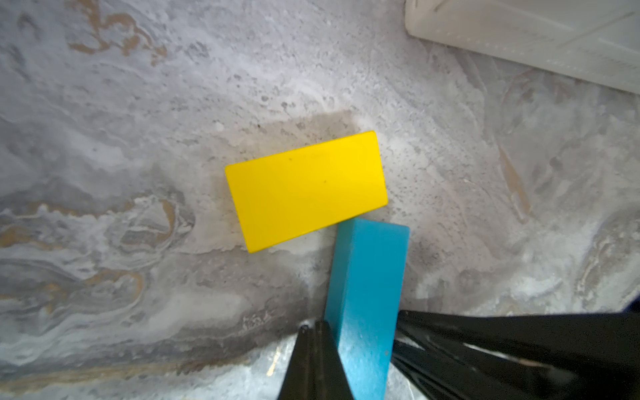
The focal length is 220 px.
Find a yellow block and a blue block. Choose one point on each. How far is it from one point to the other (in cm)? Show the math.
Yellow block: at (307, 188), depth: about 8.2 cm
Blue block: at (372, 245), depth: about 9.0 cm
Offset in the image plane: about 3.3 cm
Depth offset = 9.0 - 8.2 = 0.8 cm
Straight-line distance = sqrt(offset in the image plane^2 + depth offset^2) = sqrt(3.3^2 + 0.8^2) = 3.4 cm
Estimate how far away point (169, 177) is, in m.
0.083
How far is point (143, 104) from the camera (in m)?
0.079
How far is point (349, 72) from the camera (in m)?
0.100
